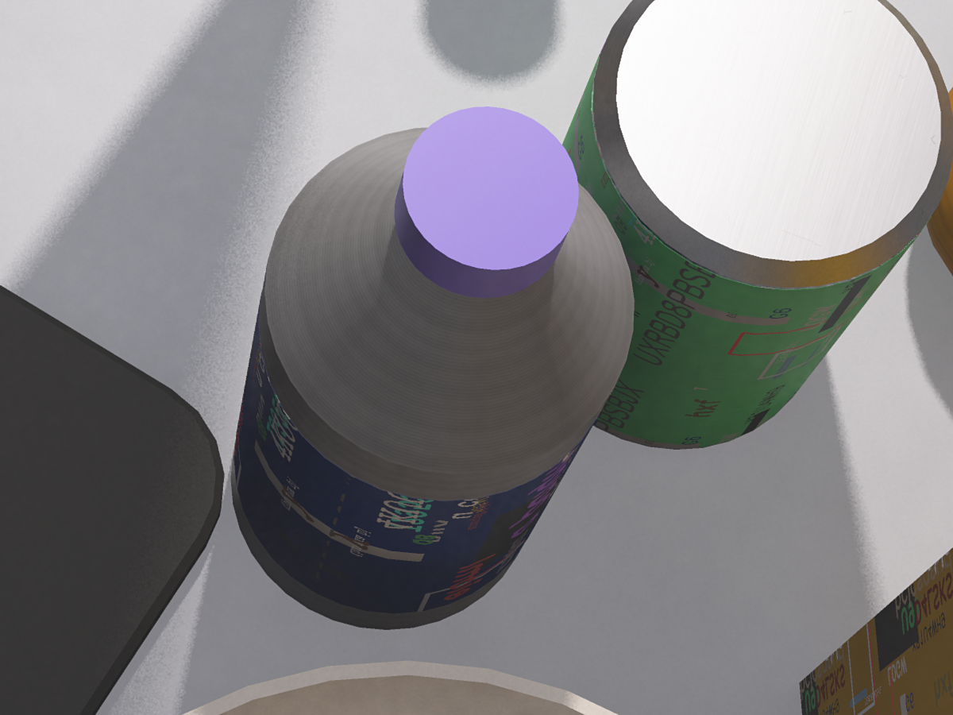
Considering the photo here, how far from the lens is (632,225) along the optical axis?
20.22 inches

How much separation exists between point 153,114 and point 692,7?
154 mm

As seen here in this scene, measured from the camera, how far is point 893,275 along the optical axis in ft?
2.07

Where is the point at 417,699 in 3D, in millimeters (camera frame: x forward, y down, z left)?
(534, 70, 12)

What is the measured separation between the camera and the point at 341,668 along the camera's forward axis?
0.53m

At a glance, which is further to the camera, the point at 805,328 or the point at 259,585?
the point at 259,585

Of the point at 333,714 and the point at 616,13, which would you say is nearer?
the point at 333,714

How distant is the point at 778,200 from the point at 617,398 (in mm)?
87

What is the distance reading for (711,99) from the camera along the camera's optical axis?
0.52 m

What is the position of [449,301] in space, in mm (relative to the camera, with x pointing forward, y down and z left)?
(453, -10, 5)

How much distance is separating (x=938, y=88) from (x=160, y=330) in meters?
0.19

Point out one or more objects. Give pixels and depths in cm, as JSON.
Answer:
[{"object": "can", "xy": [753, 194], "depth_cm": 51.0}]

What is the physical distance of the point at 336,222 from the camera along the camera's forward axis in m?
0.47

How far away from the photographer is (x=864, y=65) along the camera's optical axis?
1.717ft

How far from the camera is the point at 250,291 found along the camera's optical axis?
60.6 cm

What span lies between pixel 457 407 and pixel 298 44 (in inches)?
7.39

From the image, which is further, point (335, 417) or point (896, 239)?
point (896, 239)

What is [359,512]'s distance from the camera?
0.51 metres
